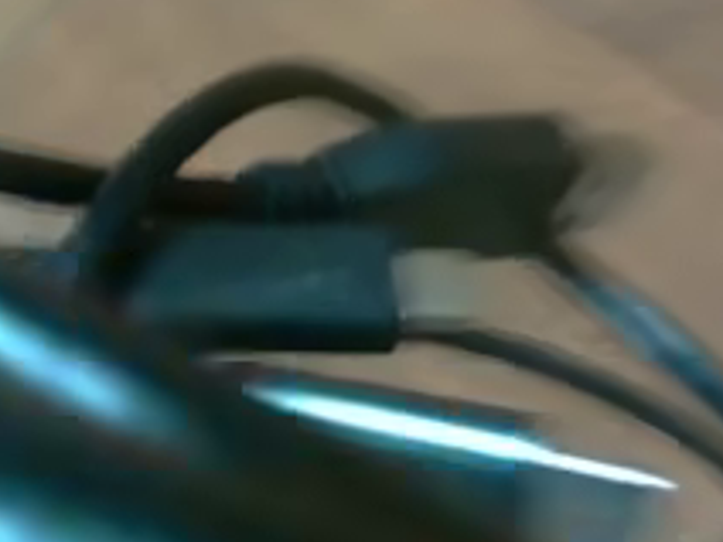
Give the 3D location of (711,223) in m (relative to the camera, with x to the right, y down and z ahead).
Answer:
(0.119, -0.016, 0.438)

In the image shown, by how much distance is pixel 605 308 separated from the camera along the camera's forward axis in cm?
43.7

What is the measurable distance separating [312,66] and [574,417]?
25.3cm

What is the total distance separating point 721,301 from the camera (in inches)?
16.38

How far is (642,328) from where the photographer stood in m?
0.423

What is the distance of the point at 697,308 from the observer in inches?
16.47

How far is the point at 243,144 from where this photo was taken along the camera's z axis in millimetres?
620

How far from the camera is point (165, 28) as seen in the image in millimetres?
757

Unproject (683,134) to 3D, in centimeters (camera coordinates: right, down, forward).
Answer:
(11.8, -5.1, 47.0)

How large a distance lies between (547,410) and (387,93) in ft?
0.719

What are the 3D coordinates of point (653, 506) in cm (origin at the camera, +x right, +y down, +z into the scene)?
(8.8, 7.5, 38.0)

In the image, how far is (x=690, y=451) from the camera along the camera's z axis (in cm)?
38.6

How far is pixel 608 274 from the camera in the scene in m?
0.446

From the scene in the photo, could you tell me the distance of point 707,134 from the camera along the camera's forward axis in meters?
0.464
